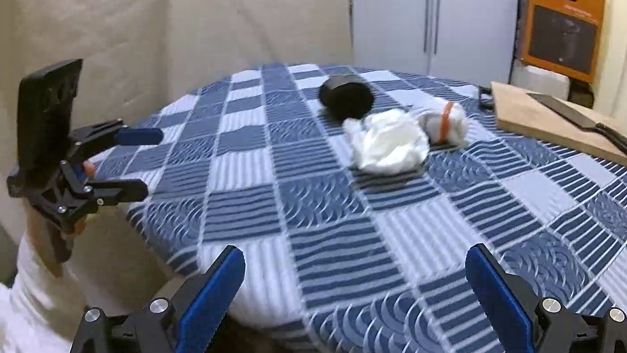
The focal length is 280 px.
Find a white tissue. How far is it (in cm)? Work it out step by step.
Position in the image: (388, 144)
Opposite edges: (381, 112), (394, 174)
Apparent span = √((394 - 381)² + (174 - 112)²) = 63 px
Real span ≈ 6.4 cm
Depth = focal length · real span / apparent span = 280 · 6.4 / 63 = 28.4 cm
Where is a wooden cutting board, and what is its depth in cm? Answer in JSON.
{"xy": [517, 111], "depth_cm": 40.0}
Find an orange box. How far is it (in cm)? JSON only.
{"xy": [559, 24], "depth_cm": 88.1}
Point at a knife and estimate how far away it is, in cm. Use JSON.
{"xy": [572, 115], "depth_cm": 39.0}
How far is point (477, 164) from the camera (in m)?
0.29
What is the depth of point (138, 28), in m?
0.37
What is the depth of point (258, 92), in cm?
52.2
